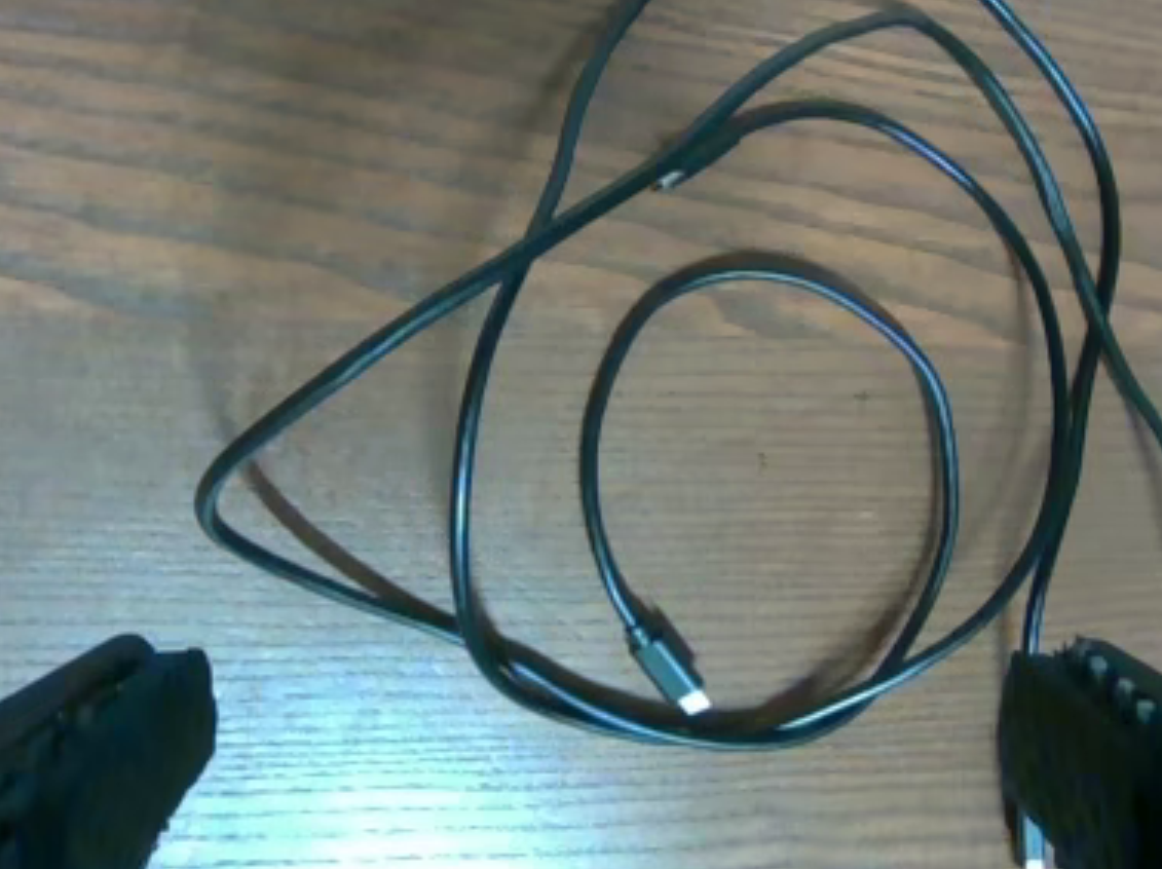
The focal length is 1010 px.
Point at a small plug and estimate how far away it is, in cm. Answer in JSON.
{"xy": [658, 648], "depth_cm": 27.8}
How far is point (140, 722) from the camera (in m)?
0.080
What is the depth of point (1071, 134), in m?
0.334
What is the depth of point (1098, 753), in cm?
7.8
